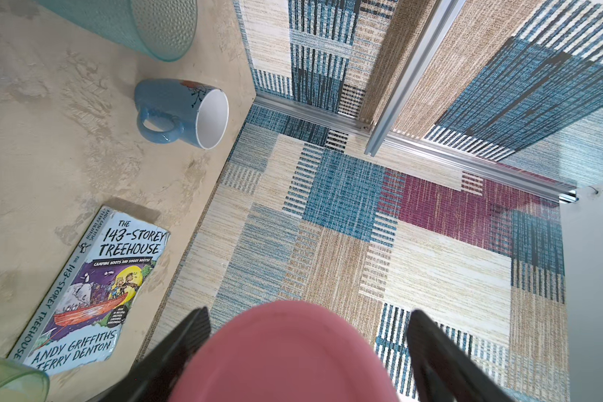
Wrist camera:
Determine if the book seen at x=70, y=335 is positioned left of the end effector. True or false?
True
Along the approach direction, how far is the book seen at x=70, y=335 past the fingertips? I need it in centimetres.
13.7 cm
